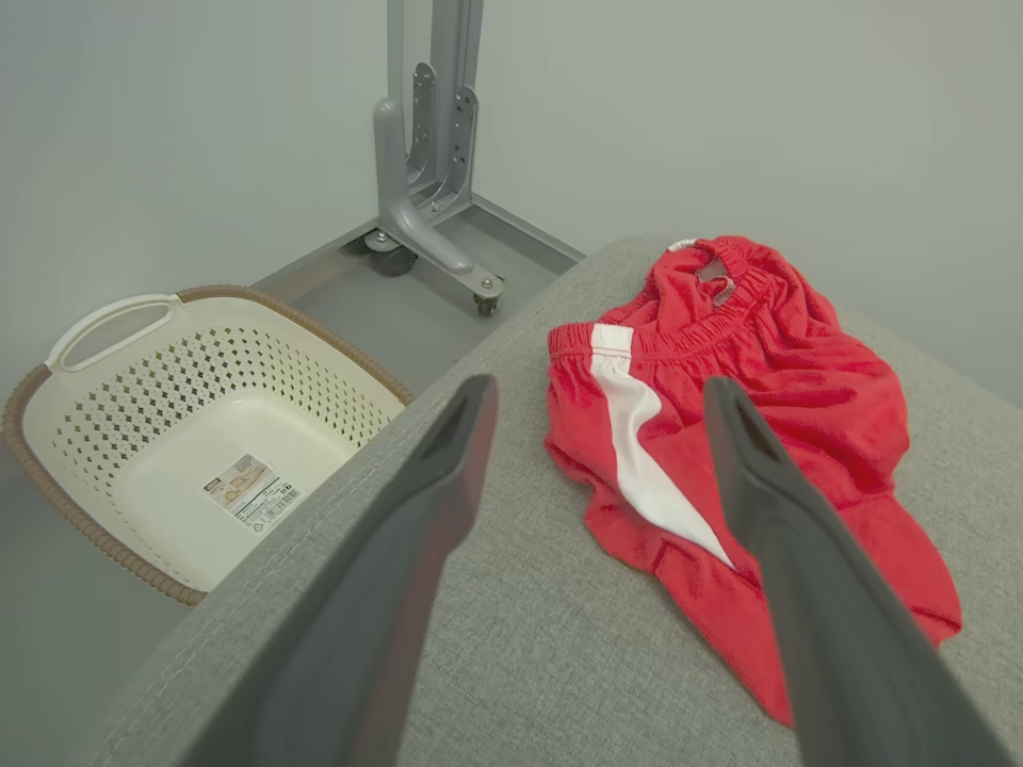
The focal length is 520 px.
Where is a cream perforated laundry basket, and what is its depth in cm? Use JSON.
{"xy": [188, 425], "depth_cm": 53.7}
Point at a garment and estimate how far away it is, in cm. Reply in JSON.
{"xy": [825, 412], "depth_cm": 23.8}
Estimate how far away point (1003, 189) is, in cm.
51.2
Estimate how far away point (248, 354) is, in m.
0.558
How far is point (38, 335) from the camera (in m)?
0.420
